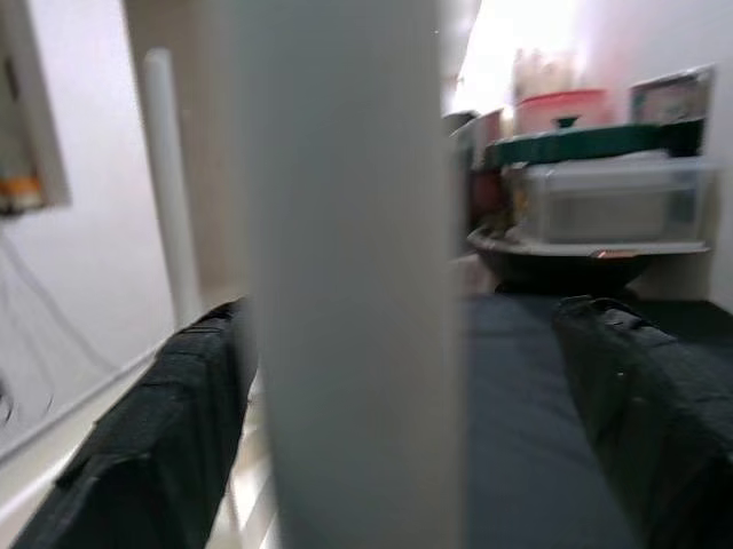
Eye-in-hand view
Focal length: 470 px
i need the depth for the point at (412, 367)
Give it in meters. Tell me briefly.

The distance between the lens and the point at (412, 367) is 0.074 m.

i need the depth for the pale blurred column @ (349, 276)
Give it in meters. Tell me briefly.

The distance between the lens and the pale blurred column @ (349, 276) is 0.069 m.

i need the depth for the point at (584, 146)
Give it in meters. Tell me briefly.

The distance between the lens and the point at (584, 146) is 0.785 m.

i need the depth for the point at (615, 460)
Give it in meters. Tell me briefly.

The distance between the lens and the point at (615, 460) is 0.078 m.

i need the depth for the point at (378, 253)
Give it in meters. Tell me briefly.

The distance between the lens and the point at (378, 253) is 0.069 m.

